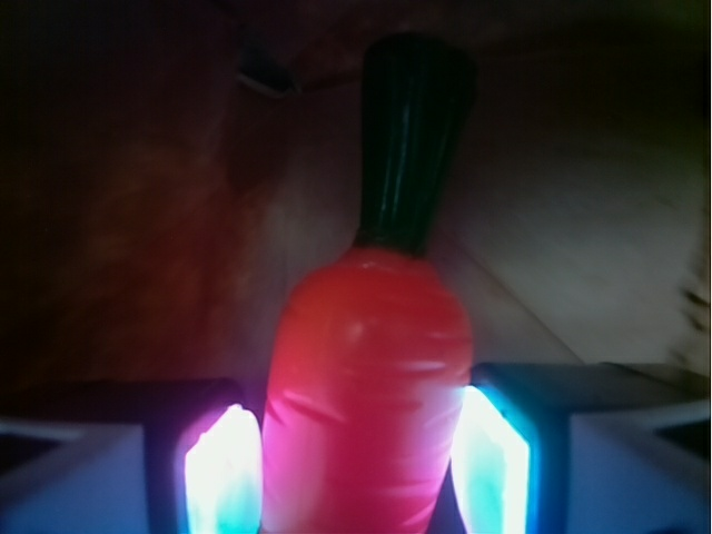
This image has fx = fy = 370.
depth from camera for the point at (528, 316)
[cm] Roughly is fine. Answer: approximately 8 cm
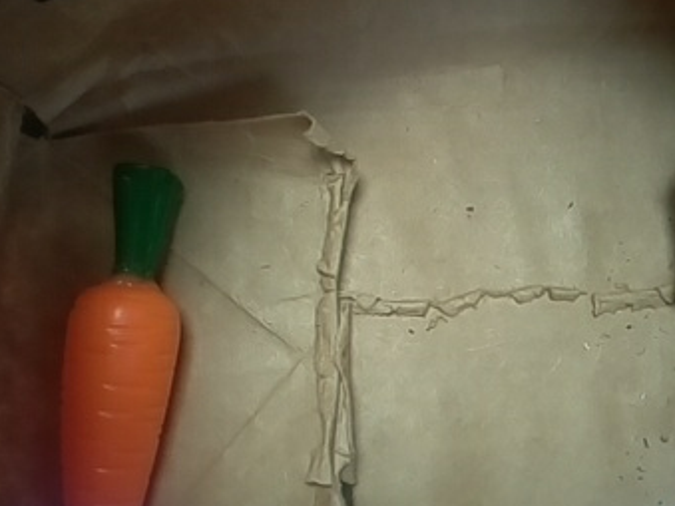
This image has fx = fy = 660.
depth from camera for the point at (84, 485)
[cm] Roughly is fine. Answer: approximately 18 cm
